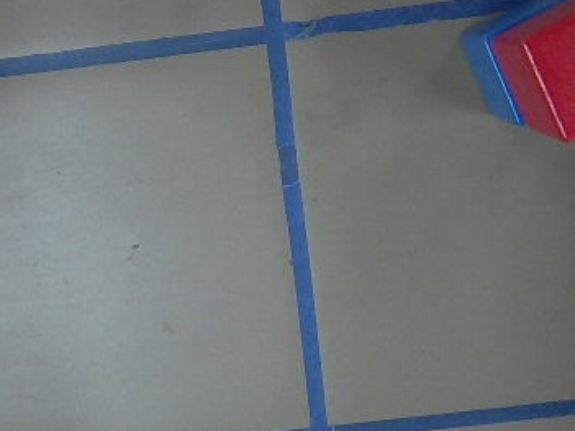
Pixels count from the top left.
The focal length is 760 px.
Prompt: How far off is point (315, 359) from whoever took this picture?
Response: 457 mm

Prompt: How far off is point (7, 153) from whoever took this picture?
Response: 426 mm

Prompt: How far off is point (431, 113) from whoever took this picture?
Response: 422 mm

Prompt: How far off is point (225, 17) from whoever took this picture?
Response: 409 mm

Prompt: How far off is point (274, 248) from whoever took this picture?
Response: 440 mm

